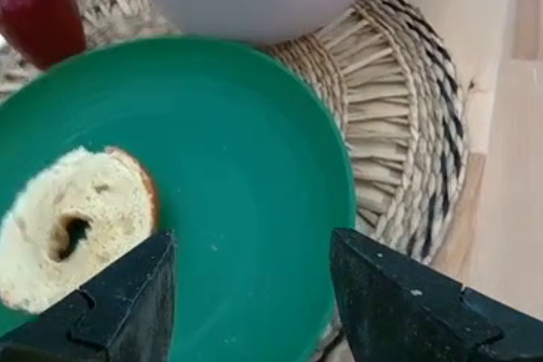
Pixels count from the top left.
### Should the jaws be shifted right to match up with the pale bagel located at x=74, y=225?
No

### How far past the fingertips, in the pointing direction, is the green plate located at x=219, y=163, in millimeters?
175 mm

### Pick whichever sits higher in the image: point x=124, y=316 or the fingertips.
The fingertips

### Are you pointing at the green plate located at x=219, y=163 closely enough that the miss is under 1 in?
No

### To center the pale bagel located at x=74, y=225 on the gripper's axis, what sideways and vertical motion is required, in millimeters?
Left by 86 mm and down by 68 mm

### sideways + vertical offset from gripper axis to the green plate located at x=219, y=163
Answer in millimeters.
Left by 4 mm and down by 41 mm

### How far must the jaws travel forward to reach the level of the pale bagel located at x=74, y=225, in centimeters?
14.6 cm

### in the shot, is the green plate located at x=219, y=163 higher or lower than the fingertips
Higher

